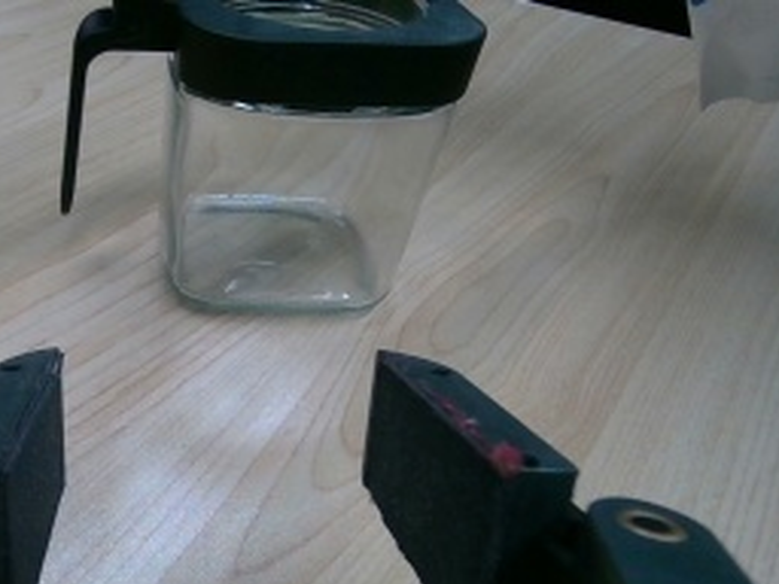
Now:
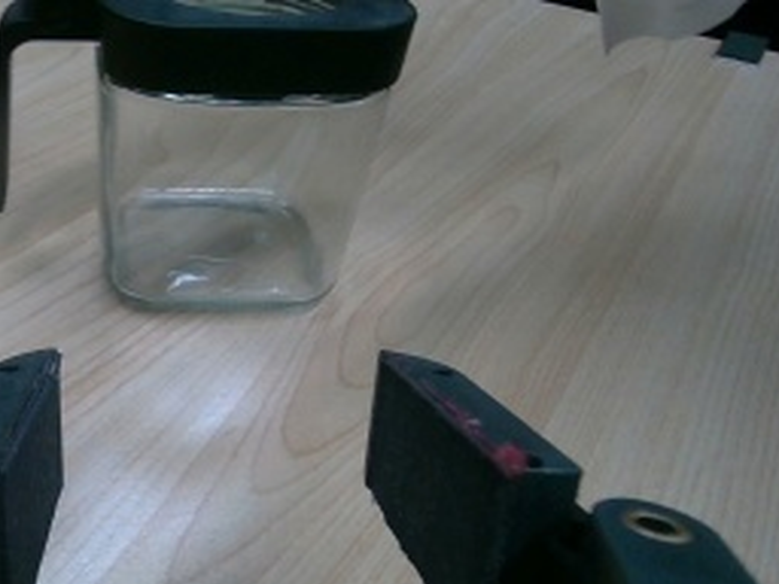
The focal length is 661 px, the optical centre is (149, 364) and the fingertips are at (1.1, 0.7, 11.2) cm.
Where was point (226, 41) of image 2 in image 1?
[298, 54]
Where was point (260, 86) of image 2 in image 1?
[328, 98]
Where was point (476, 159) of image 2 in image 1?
[525, 171]
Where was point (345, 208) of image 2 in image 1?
[399, 217]
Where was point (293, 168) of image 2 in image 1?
[346, 178]
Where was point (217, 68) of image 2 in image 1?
[288, 80]
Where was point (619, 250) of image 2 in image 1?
[671, 263]
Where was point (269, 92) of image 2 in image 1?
[337, 104]
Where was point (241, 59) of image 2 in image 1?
[311, 72]
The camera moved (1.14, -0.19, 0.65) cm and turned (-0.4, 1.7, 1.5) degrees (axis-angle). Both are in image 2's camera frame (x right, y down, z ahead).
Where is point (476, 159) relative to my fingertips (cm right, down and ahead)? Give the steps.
In image 1: (525, 171)
Lens distortion: small
Corrected for the turn = (525, 171) rotated by (0.4, -1.7, -1.5) degrees = (495, 160)
Shift in x = 495 - 476 = 19 px
Pixels from centre = 495 - 149 = 346 px
Depth = (focal length × move right - pixels from centre × move ahead) / shift = (661 × 1.14 - 346 × 0.65) / 19 = (753.54 - 224.9) / 19 = 528.64 / 19 = 27.8 cm
Right of the camera ≈ 13.9 cm
Down from the camera ≈ -8.7 cm
Offset = (right, down, depth) - fingertips = (13.9, -8.7, 27.8) - (1.1, 0.7, 11.2) = (12.8, -9.4, 16.6) cm
Would the fingertips close on that exact spot? no
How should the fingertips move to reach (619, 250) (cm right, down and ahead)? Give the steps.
In image 1: (671, 263)
Lens distortion: small
Corrected for the turn = (671, 263) rotated by (0.4, -1.7, -1.5) degrees = (638, 247)
Shift in x = 638 - 619 = 19 px
Pixels from centre = 638 - 149 = 489 px
Depth = (focal length × move right - pixels from centre × move ahead) / shift = (661 × 1.14 - 489 × 0.65) / 19 = (753.54 - 317.85) / 19 = 435.69 / 19 = 22.9 cm
Right of the camera ≈ 16.5 cm
Down from the camera ≈ -4.0 cm
Offset = (right, down, depth) - fingertips = (16.5, -4.0, 22.9) - (1.1, 0.7, 11.2) = (15.4, -4.7, 11.7) cm
Would the fingertips close on that exact spot? no
